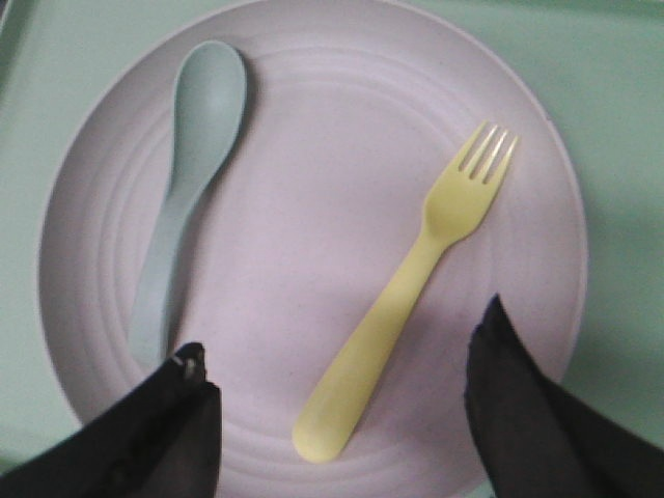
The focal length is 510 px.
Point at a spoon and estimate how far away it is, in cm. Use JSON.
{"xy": [211, 83], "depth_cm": 24.1}
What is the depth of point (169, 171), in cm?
23.8
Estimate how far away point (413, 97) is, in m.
0.242
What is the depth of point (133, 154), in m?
0.249
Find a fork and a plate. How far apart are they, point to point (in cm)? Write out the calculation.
Fork: pixel (458, 202), depth ~ 22.5 cm
Plate: pixel (369, 88), depth ~ 24.6 cm
Offset across the image ~ 6.7 cm
Depth offset = 24.6 - 22.5 = 2.1 cm
Straight-line distance = sqrt(offset across the image**2 + depth offset**2) = sqrt(6.7**2 + 2.1**2) = 7.0 cm
